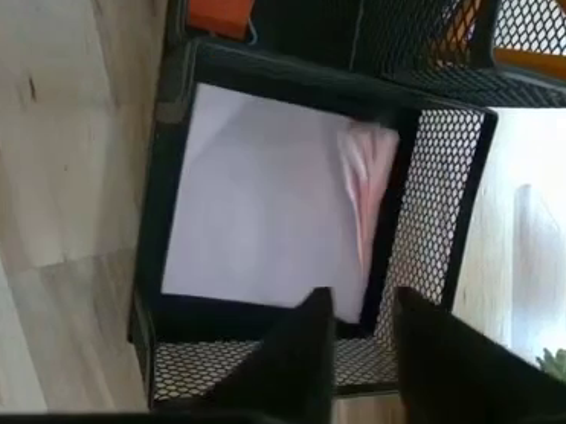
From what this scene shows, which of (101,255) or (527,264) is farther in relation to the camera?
(527,264)

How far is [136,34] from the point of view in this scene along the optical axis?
0.16m

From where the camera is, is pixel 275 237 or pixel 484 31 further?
pixel 275 237

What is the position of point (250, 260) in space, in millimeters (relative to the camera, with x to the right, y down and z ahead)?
(-12, 19, 192)

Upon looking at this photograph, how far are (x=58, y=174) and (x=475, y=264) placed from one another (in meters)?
0.19

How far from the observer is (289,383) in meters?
0.06

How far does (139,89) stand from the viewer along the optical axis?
0.16 m

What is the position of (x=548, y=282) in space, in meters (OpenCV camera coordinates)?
(0.148, 0.039, 0.262)

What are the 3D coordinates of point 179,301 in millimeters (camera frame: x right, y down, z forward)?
(-38, 33, 185)

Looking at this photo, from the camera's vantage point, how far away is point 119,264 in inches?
6.86

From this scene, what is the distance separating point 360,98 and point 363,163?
26mm

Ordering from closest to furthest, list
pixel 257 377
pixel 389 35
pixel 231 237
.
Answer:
1. pixel 257 377
2. pixel 389 35
3. pixel 231 237

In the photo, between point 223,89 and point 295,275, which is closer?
point 223,89

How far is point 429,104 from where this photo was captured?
0.610 feet

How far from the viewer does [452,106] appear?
0.18m

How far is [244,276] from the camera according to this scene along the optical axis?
0.632ft

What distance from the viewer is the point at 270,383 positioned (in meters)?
0.06

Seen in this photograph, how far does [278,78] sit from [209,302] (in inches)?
3.42

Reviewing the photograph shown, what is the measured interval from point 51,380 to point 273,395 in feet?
0.47

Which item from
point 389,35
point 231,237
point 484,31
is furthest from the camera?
point 231,237

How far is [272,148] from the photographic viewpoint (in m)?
0.18

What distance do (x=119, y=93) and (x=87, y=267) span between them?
0.192ft

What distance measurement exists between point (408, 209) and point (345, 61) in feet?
0.22
